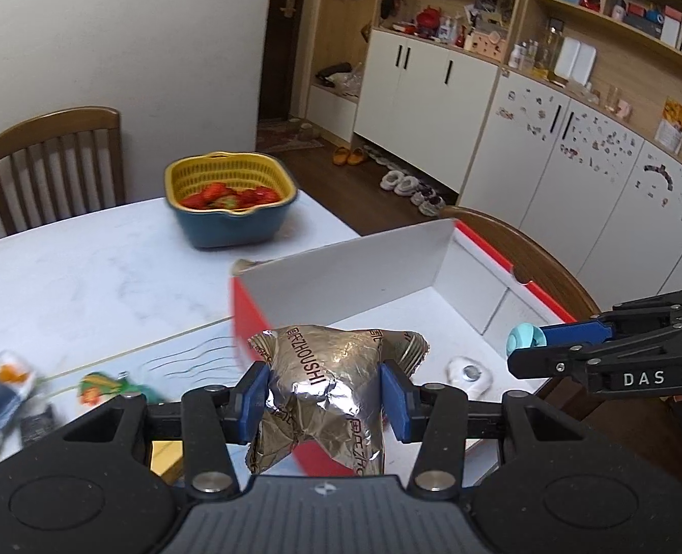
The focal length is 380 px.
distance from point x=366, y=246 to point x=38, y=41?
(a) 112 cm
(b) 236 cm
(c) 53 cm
a

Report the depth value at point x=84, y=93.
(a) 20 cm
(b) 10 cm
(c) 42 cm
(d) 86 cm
d

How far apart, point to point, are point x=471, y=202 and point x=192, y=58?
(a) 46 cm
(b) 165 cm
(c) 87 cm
b

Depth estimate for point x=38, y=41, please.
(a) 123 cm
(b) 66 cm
b

